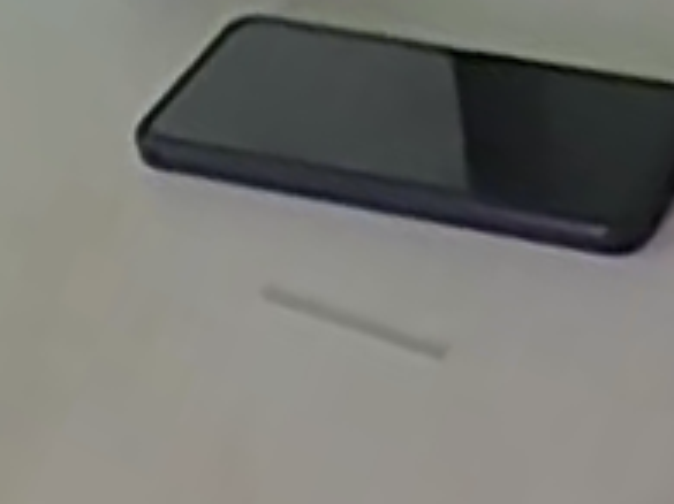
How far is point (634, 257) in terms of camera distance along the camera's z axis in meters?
0.610

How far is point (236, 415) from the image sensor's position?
57.2 cm

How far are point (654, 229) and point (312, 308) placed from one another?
4.03 inches

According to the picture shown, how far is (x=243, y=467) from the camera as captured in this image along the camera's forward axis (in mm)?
556

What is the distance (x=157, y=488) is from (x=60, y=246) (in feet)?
0.393

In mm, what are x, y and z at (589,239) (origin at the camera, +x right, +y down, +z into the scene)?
(74, -4, 619)

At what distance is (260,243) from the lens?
2.079ft

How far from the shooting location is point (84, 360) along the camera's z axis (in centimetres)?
59.5

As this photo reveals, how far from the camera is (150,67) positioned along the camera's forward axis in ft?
2.345

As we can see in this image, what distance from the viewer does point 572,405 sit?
55.6 centimetres

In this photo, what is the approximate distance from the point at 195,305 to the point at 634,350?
12.9 cm

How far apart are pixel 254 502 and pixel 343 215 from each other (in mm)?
119

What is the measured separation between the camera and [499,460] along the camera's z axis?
54.2 centimetres

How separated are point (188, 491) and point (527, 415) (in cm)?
9.0

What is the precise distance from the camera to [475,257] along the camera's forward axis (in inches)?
24.01

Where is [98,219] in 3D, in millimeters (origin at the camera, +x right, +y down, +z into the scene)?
(-73, -10, 656)

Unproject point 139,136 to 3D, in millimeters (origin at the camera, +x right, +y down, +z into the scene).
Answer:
(-62, -37, 674)

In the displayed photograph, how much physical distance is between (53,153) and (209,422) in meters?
0.149
